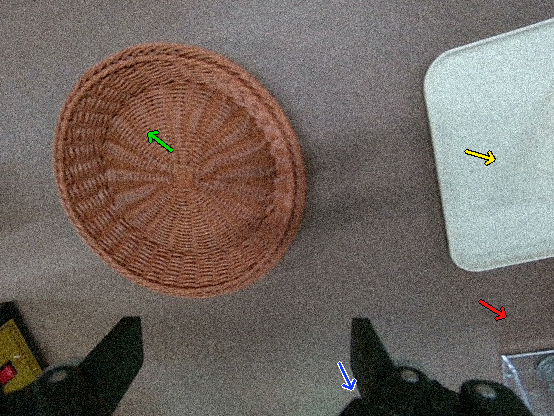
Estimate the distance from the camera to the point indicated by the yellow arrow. About 0.406 meters.
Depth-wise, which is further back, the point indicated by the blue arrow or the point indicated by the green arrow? The point indicated by the blue arrow.
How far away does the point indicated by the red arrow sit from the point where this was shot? About 0.472 meters.
